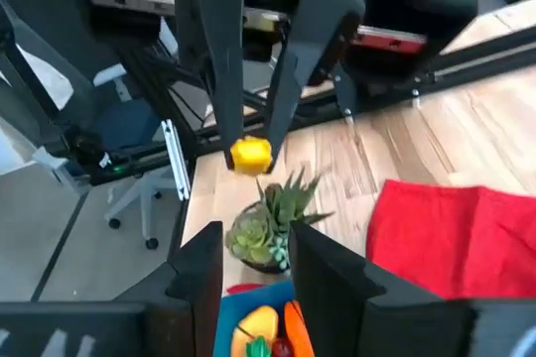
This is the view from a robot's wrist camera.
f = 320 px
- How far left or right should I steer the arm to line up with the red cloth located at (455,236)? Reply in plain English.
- Best guess: 0.253 m to the right.
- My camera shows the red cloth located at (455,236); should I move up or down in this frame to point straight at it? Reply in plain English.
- Direction: down.
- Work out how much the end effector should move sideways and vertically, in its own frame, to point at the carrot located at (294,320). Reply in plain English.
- Move 0.060 m to the right and 0.210 m down.
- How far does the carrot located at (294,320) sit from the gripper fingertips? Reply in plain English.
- Distance is 0.281 m.
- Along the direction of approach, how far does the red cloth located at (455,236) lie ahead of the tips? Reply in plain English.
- 0.231 m in the pointing direction.
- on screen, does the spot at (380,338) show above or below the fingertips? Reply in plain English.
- In the image, the spot at (380,338) is below the fingertips.
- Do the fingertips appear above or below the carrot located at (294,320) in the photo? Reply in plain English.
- In the photo, the fingertips are above the carrot located at (294,320).
